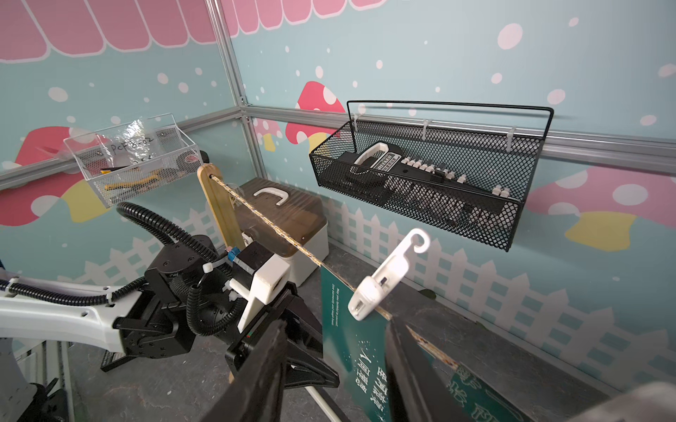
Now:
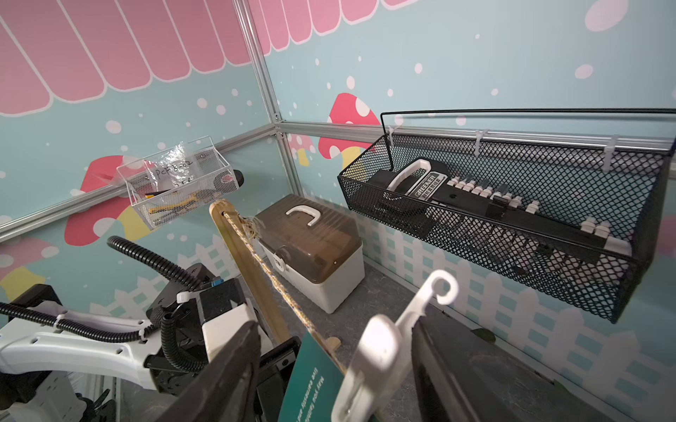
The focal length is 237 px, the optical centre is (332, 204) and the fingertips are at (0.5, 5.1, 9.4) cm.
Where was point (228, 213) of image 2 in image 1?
[217, 177]
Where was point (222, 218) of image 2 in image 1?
[211, 184]
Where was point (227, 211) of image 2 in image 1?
[216, 175]
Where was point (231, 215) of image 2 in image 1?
[217, 180]
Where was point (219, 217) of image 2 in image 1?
[208, 181]
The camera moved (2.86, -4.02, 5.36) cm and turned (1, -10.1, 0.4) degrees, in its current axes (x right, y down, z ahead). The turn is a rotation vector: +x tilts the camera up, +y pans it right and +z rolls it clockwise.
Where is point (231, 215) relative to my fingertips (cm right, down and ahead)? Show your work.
In image 1: (217, 180)
Lens distortion: small
With the camera's turn undone = (217, 180) rotated by (-1, 10.1, -0.4) degrees = (265, 186)
Parallax in x = 265 − 231 = 34 px
Pixels from centre = 265 − 332 = -67 px
Depth = (focal length × move right − pixels from centre × move ahead) / parallax = (237 × 2.86 − (-67) × 5.36) / 34 = (677.82 − (-359.12)) / 34 = 1036.94 / 34 = 30.5 cm
Right of the camera = (x − centre x) × depth / focal length = (231 − 332) × 30.5 / 237 = -13.0 cm
Down from the camera = (y − centre y) × depth / focal length = (215 − 204) × 30.5 / 237 = 1.4 cm
From the fingertips = (right, down, depth) − fingertips = (-13.0, 1.4, 30.5) − (0.5, 5.1, 9.4) = (-13.5, -3.7, 21.1) cm
Between the fingers? no
